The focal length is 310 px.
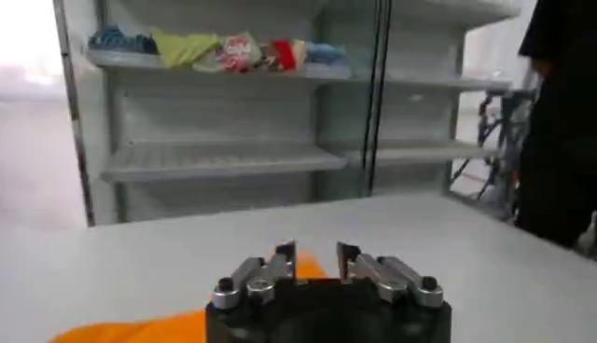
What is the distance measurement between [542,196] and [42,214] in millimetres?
2053

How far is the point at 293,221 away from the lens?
0.553m

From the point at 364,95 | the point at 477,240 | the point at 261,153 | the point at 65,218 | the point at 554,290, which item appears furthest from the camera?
the point at 65,218

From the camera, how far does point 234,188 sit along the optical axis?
149.1 centimetres

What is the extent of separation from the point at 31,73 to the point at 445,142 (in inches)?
78.61

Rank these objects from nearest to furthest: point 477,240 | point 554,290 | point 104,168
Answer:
1. point 554,290
2. point 477,240
3. point 104,168

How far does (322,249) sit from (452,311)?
0.617 feet

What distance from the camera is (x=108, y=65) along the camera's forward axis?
92.8cm

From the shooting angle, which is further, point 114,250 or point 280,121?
point 280,121

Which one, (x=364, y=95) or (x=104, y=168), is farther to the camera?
(x=364, y=95)

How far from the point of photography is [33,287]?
1.146ft

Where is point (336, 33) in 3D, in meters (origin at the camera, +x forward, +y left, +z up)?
(1.327, -0.159, 0.616)

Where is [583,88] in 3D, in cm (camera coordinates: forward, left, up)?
(80.6, -74.7, 23.0)

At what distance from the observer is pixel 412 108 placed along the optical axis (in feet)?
5.128

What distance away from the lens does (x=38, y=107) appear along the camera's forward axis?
1.355 metres

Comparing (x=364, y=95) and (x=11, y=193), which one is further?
(x=11, y=193)

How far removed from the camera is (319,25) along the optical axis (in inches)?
56.91

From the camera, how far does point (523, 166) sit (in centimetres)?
98.8

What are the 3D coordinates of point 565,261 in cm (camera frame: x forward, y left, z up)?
(46.8, -40.7, -13.2)

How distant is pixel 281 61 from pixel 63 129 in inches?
43.08

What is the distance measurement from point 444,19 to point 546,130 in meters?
0.774

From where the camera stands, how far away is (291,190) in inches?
63.26

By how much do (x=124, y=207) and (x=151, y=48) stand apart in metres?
0.711
